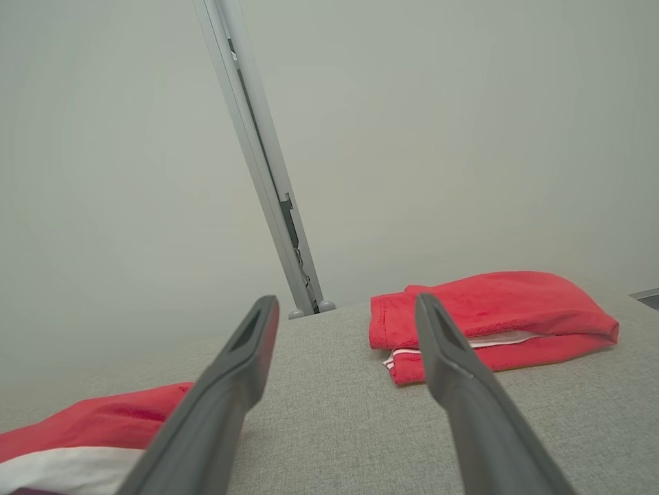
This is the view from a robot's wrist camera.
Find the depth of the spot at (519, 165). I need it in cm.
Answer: About 67.7 cm from the camera.
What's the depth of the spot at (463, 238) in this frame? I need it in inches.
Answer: That's 28.9 in.
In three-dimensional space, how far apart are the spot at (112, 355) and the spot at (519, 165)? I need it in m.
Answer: It's about 0.999 m.
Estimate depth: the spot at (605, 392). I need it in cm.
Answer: 23.6 cm from the camera.
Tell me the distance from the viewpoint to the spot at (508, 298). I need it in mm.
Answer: I'd estimate 346 mm.
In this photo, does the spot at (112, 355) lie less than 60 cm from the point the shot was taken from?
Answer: No
